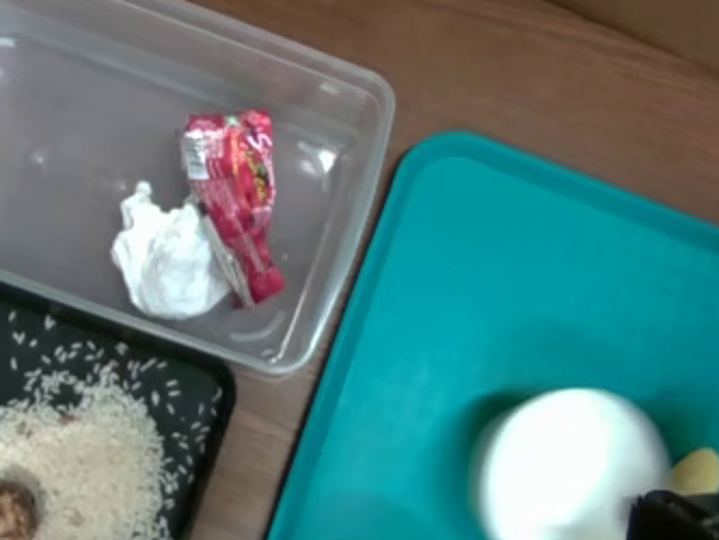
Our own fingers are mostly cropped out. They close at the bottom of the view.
From the wrist camera, does the bowl at (568,452) show up left or right of the gripper? Right
How far past the fingertips, in the pointing direction, is the bowl at (568,452)? Answer in centimetres. Roughly is fine. Roughly 27 centimetres
